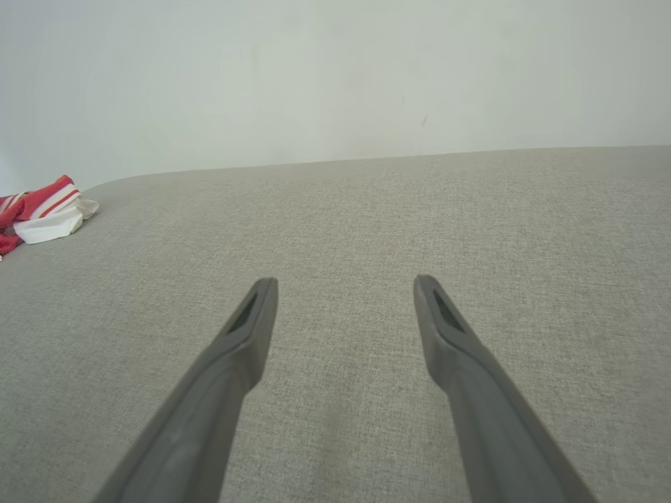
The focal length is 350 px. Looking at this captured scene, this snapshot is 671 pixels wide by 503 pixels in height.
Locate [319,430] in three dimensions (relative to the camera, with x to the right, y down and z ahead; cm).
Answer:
(-0.7, 8.4, 15.3)

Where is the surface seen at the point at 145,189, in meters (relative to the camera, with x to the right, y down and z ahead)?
(-0.260, -0.084, 0.486)

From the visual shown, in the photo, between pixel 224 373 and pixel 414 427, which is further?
pixel 414 427

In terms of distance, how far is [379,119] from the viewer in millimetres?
580

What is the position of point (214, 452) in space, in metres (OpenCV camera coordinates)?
(-0.024, 0.039, 0.064)

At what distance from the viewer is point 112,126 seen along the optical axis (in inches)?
30.61

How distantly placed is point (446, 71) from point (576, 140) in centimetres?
21.9

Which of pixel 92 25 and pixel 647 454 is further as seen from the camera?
pixel 92 25

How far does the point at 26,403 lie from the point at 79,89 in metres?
0.78

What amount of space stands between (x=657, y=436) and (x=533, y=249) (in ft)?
0.40

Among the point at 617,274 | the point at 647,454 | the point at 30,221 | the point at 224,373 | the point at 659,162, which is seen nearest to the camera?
the point at 224,373

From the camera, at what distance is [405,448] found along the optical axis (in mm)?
138

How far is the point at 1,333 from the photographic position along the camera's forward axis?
0.894 feet

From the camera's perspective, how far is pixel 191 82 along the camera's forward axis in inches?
25.94

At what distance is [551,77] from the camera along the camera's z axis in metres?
0.47

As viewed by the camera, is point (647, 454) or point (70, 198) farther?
point (70, 198)

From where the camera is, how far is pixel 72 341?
242 mm

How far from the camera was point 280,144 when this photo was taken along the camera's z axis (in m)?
0.66

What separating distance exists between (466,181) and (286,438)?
265 mm

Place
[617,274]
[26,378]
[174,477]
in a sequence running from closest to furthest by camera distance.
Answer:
[174,477] < [617,274] < [26,378]

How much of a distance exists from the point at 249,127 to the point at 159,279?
0.47 metres

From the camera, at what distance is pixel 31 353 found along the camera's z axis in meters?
0.24

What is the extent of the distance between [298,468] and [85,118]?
92.5cm
